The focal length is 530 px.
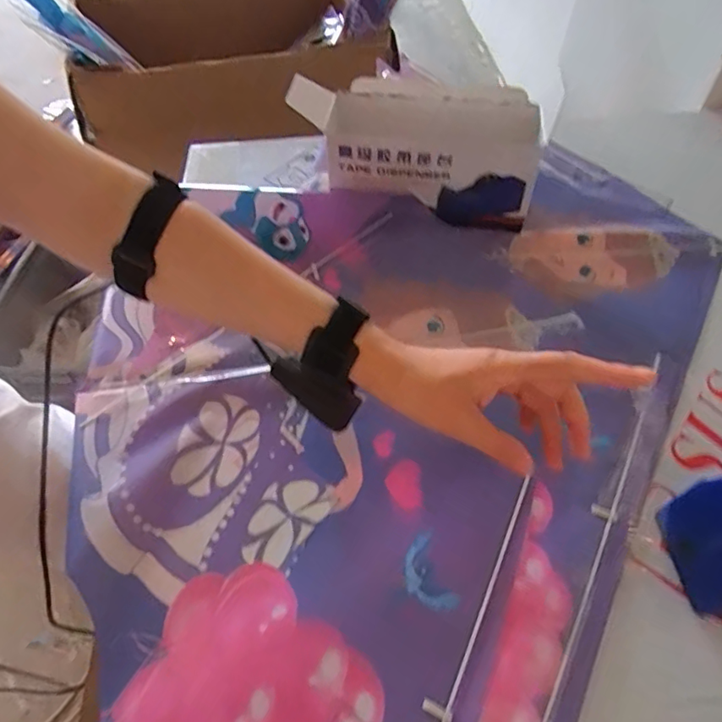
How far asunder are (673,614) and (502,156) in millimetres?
404

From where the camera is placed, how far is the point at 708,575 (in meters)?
0.330

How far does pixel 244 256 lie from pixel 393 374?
0.417 ft

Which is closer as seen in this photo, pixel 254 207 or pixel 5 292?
pixel 254 207

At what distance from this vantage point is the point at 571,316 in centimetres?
48.0

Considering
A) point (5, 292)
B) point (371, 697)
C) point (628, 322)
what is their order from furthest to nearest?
point (5, 292) → point (628, 322) → point (371, 697)

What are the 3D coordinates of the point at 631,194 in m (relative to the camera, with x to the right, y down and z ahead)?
(0.302, -0.186, 0.587)

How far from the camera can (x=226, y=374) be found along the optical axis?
0.462 m

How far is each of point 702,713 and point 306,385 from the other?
0.317 metres

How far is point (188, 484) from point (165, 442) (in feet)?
0.135

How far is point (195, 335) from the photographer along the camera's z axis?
48.4 centimetres

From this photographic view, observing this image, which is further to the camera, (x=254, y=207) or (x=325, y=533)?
(x=254, y=207)

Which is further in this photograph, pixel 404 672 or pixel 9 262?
pixel 9 262

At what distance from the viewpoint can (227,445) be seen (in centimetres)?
42.5

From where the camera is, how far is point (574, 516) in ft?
1.261

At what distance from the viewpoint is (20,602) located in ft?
2.514

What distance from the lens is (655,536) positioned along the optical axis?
0.372m

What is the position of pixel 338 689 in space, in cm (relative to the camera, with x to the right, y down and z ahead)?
(-1.4, 20.0, 32.1)

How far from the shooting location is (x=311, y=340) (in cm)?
35.7

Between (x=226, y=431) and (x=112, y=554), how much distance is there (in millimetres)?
119

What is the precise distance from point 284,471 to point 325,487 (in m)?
0.036

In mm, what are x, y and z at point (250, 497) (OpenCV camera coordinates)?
(-83, 103, 398)

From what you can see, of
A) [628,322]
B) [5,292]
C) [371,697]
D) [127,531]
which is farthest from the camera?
[5,292]
